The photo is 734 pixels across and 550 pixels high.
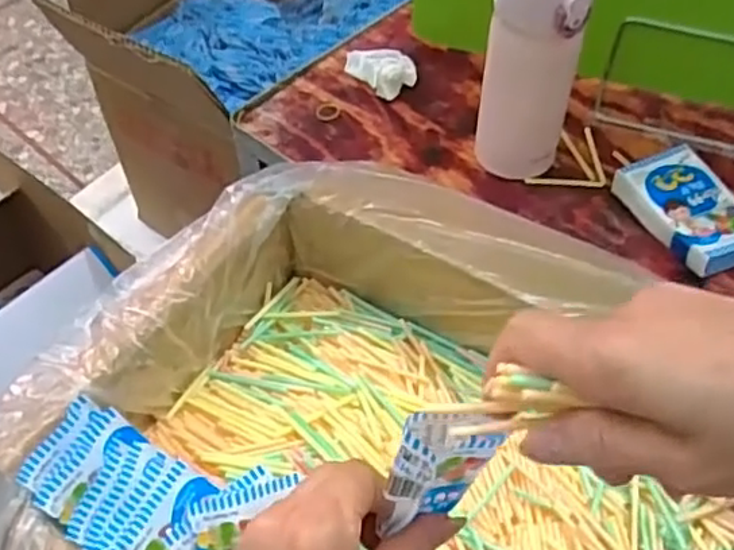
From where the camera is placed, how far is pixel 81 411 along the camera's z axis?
17.27 inches

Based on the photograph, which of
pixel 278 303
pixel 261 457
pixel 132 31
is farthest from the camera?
pixel 132 31

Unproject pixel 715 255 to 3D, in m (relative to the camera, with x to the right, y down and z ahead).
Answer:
(0.257, -0.014, 0.578)

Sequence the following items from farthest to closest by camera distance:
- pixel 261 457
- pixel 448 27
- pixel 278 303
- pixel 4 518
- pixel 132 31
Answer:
pixel 132 31 → pixel 448 27 → pixel 278 303 → pixel 261 457 → pixel 4 518

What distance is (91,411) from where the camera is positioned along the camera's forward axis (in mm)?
440

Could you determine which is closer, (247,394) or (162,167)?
(247,394)

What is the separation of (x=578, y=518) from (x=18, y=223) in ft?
2.413

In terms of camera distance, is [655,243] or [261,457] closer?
[261,457]

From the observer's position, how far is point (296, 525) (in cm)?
30.8

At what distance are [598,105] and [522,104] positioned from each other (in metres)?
0.157

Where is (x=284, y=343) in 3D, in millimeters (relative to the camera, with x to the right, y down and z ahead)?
(-61, 50, 572)

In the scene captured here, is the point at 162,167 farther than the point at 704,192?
Yes

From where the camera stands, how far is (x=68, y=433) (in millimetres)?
429

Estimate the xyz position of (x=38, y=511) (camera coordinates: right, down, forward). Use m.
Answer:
(-0.172, 0.124, 0.405)

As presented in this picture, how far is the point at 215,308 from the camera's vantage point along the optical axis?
20.38 inches

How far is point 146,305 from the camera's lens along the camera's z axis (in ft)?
1.632

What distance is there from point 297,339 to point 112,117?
53.6 cm

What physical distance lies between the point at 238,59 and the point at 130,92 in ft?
0.431

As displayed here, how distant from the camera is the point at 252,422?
517 millimetres

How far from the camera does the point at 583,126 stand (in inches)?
27.35

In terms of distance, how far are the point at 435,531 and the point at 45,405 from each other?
237 millimetres

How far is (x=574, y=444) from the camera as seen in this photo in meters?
0.267

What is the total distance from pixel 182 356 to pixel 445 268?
181mm
